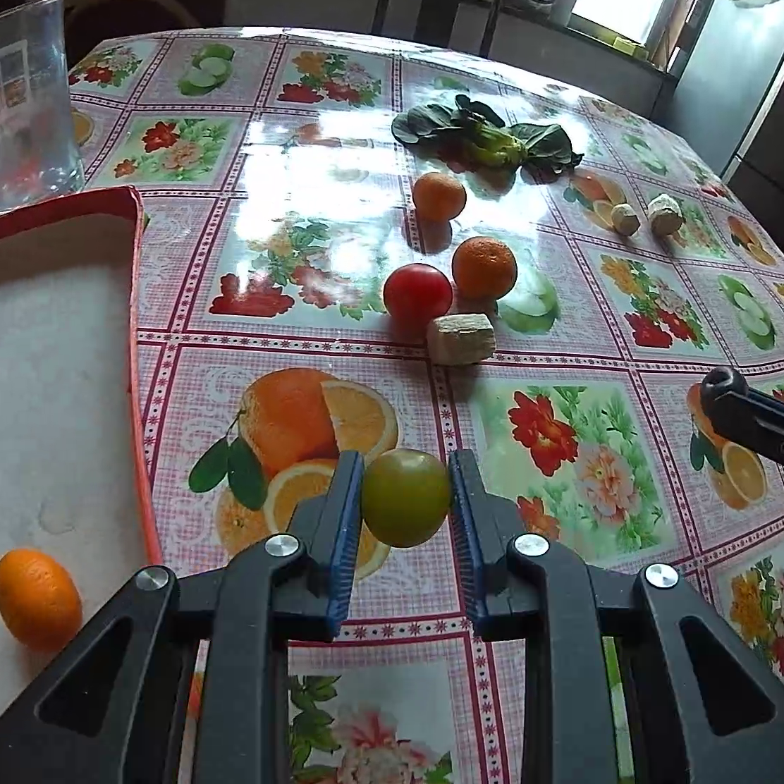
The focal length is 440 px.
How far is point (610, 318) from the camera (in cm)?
25.9
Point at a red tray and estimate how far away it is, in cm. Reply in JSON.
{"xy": [38, 358], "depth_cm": 15.3}
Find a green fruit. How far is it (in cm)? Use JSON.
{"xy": [405, 496], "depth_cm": 10.9}
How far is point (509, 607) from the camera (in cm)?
6.7
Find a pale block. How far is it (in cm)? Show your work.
Position in the image: (462, 338)
Edges: (427, 341), (494, 338)
Span in the image = √((494 - 427)² + (341 - 338)²) = 67 px
Real span ≈ 3.1 cm
Distance = focal length × real span / span in the image = 440 × 3.1 / 67 = 20.4 cm
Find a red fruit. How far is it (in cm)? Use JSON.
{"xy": [417, 294], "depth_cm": 19.9}
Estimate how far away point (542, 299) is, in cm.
25.3
